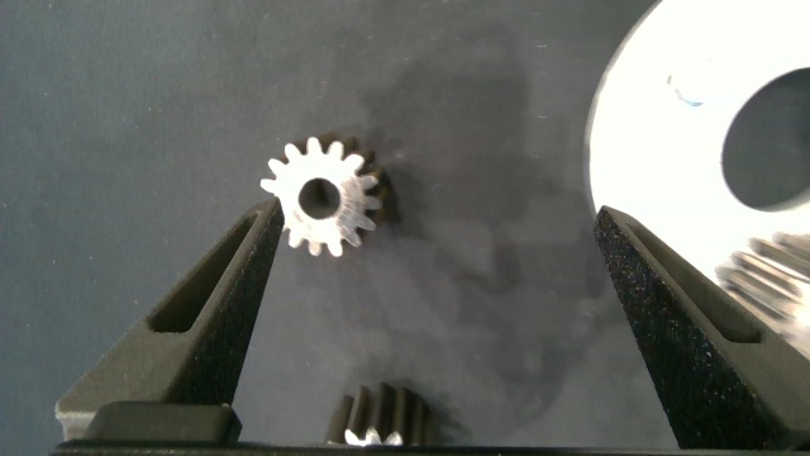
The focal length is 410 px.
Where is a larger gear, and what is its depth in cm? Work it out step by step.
Position in the image: (319, 188)
Edge pixels: (305, 152), (349, 243)
Span in the image = √((349 - 305)² + (243 - 152)²) = 101 px
Physical span ≈ 3.5 cm
Distance = focal length · physical span / span in the image = 410 · 3.5 / 101 = 14.2 cm
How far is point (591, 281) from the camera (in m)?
0.173
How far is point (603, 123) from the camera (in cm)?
14.8
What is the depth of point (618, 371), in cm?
18.5
